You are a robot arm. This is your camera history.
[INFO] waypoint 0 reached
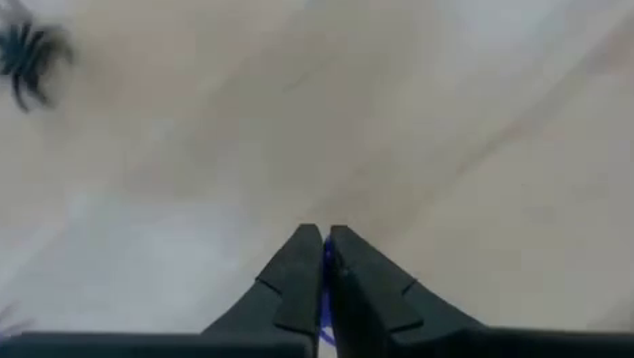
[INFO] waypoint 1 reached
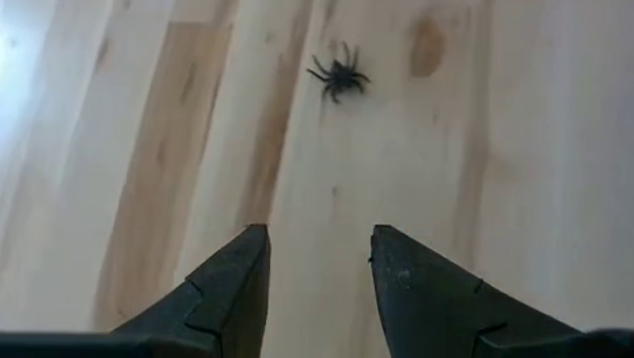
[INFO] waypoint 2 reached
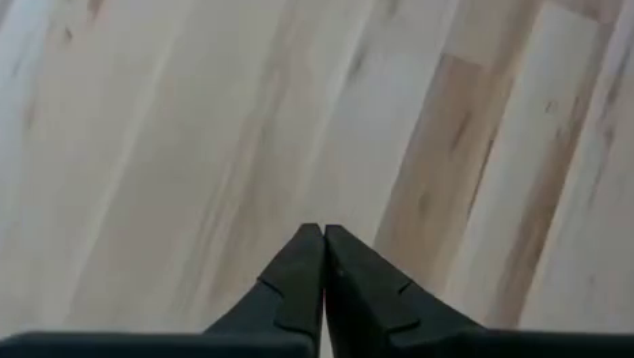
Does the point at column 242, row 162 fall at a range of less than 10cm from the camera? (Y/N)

N.

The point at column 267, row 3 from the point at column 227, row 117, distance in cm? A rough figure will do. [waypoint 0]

3cm.

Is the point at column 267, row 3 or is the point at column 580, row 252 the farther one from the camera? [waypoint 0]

The point at column 580, row 252.

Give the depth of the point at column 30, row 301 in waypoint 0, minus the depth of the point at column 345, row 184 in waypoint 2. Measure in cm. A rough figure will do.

-10cm.

